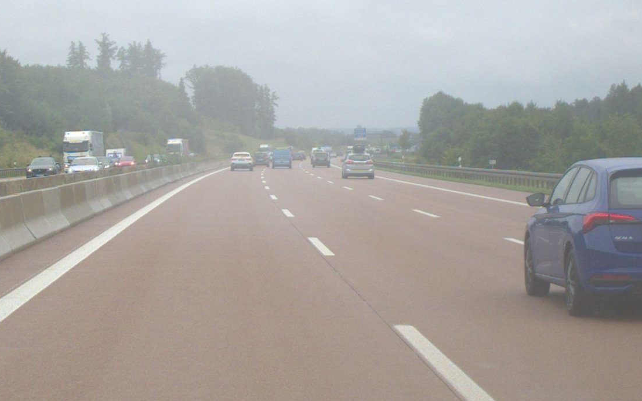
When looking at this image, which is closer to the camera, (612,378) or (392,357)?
(612,378)

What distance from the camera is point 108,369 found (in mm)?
13589

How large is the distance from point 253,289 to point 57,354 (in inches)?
280

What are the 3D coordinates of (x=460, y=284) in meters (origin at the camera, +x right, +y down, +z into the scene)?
(1.59, 0.95, 22.65)

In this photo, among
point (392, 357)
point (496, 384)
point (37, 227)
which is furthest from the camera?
point (37, 227)

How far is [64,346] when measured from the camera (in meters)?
15.1

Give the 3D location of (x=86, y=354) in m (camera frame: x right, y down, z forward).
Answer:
(-1.71, 1.12, 14.49)

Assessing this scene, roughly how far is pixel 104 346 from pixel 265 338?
1.52m

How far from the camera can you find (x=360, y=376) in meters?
13.4

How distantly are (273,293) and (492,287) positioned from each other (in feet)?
9.04

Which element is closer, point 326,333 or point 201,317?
point 326,333

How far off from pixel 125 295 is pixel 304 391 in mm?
8010

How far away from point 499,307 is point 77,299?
412cm

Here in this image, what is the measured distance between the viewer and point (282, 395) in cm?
1247

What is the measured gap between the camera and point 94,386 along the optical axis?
12.5 m

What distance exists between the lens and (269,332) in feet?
54.3

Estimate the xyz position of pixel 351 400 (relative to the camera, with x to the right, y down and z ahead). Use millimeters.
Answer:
(183, 1211, 12141)

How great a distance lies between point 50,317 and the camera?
1769 cm

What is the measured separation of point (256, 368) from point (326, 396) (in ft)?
4.98

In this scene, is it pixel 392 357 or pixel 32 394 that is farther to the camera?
pixel 392 357

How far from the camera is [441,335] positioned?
16.4m

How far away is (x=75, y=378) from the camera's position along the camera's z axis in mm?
13017

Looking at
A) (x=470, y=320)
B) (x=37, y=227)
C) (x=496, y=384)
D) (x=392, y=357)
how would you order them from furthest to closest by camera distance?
(x=37, y=227) → (x=470, y=320) → (x=392, y=357) → (x=496, y=384)
